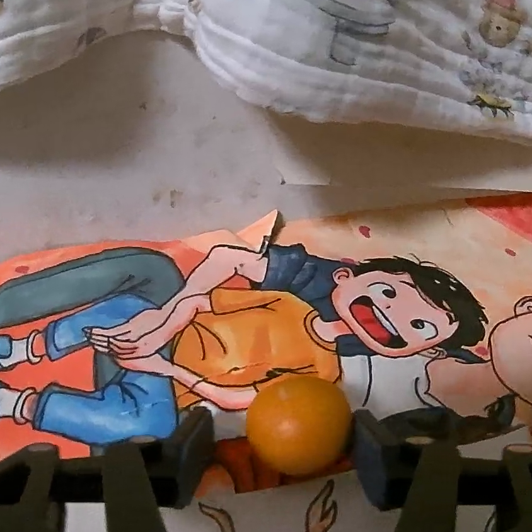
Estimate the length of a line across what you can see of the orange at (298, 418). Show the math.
Real size ≈ 3.3 cm
Opposite edges: (296, 475), (301, 376)
Size in the image = √((301 - 296)² + (475 - 376)²) = 99 px
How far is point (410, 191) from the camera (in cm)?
25.8
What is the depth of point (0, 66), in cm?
14.4
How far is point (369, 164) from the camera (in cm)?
22.8
